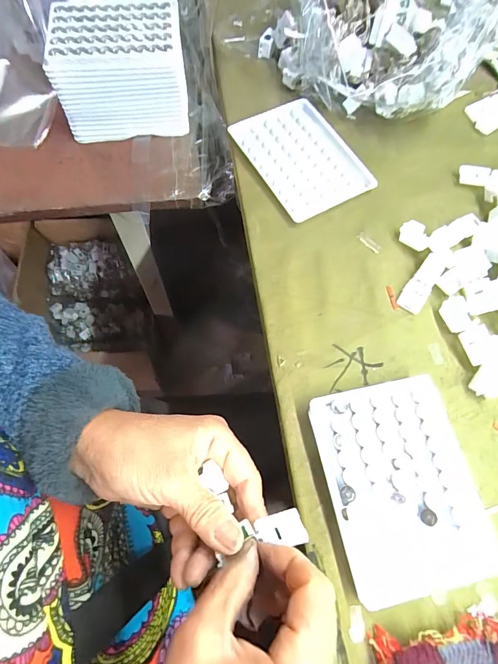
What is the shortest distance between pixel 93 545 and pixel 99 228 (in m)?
0.74

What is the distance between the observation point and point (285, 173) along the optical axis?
1.179ft

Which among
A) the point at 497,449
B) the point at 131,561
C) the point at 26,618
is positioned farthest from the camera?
the point at 131,561

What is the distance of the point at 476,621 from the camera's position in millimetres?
233

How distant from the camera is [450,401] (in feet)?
0.93

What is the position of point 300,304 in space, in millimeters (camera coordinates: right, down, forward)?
(43, -23, 311)

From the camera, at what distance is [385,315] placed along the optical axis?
0.31m

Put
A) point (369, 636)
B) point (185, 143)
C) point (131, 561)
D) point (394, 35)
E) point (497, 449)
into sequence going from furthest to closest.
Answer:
point (185, 143), point (394, 35), point (131, 561), point (497, 449), point (369, 636)

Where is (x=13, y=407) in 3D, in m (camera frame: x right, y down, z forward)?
(-0.151, 0.048, 0.237)

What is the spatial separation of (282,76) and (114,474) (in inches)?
16.26

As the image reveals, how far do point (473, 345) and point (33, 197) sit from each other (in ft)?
1.45

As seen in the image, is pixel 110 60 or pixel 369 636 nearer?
pixel 369 636

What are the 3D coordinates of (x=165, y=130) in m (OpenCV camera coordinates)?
(-0.095, -0.229, 0.420)

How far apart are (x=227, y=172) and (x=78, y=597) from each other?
39.9 cm

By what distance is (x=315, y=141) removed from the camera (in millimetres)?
374

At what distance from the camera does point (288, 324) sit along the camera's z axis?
0.995 feet

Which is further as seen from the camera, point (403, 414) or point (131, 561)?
point (131, 561)

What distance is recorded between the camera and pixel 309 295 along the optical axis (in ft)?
1.03

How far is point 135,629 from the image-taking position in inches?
11.63

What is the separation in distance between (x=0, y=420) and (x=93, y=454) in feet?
0.23

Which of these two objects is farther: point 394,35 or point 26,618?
point 394,35

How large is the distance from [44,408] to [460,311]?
315 mm

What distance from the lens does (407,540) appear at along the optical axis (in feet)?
0.78
